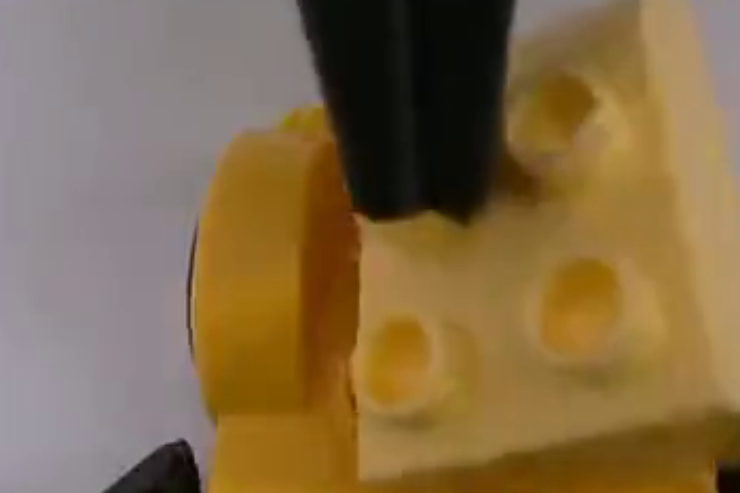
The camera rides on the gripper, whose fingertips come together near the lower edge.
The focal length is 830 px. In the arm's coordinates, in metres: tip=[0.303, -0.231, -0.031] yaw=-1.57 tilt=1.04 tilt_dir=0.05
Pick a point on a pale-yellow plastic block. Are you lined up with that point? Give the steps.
Pale-yellow plastic block: pixel (521, 413)
Where the gripper would land, going straight down: (457, 483)
Gap right in the picture ≈ 0.008 m
Gap up in the picture ≈ -0.003 m
Picture right, in the arm's axes = (cos(yaw), sin(yaw)) = (cos(-1.57), sin(-1.57)) = (0.001, -1.000)
Picture up, in the arm's axes = (-sin(yaw), cos(yaw)) = (1.000, 0.001)
Move = gap right × picture right + gap up × picture up = 0.008 × (0.001, -1.000) + (-0.003) × (1.000, 0.001) = (-0.003, -0.008) m
Target = tip + move = (0.303, -0.231) + (-0.003, -0.008) = (0.300, -0.239) m
Length of the move = √((-0.003)² + (-0.008)²) = 0.009 m
Lined up (within 0.02 m)? 0.009 < 0.02, so yes
